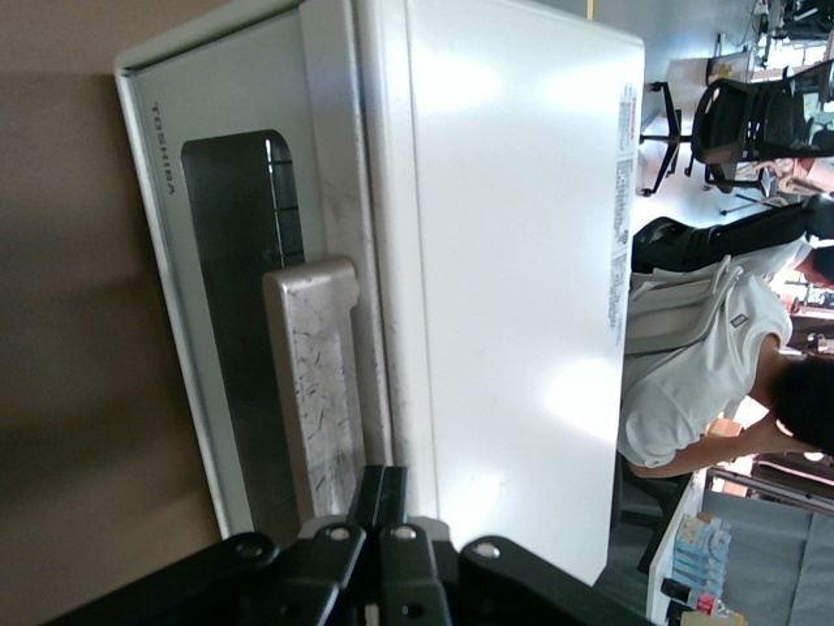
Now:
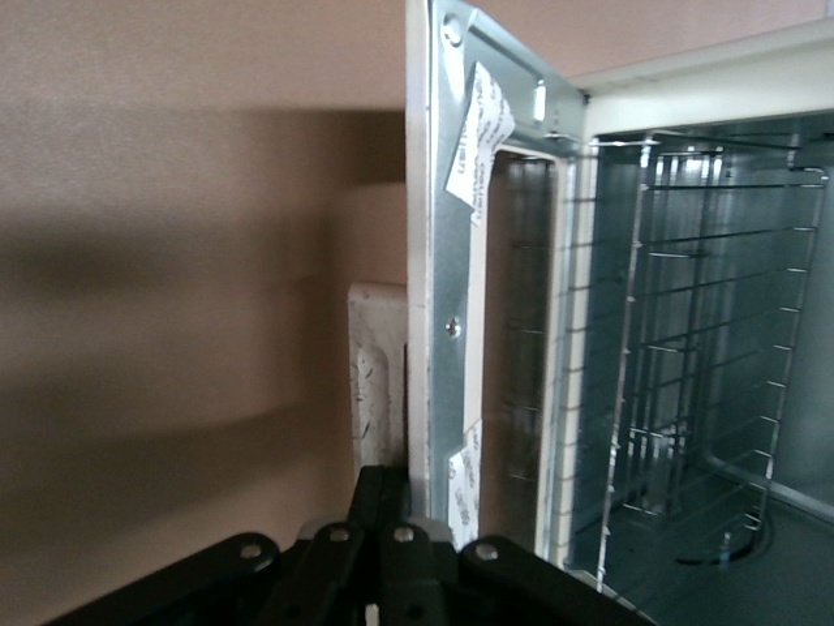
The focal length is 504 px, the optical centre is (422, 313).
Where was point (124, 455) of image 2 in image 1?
out of view
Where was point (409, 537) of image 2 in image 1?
on the gripper
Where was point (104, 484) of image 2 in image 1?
out of view
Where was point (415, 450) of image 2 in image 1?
moved
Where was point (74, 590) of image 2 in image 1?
out of view
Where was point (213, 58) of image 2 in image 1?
out of view
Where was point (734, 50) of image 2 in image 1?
[200, 23]
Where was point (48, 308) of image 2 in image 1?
out of view
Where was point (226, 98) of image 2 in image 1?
out of view
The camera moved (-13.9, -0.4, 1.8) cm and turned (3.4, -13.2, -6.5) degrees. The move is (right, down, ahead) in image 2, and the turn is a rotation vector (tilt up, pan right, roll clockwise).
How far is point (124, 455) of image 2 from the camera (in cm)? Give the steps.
In image 1: out of view, so can't triangulate
Depth ≈ 20.0 cm
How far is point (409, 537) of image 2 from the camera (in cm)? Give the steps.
In image 1: it moves with the camera, so can't triangulate
Depth ≈ 10.5 cm
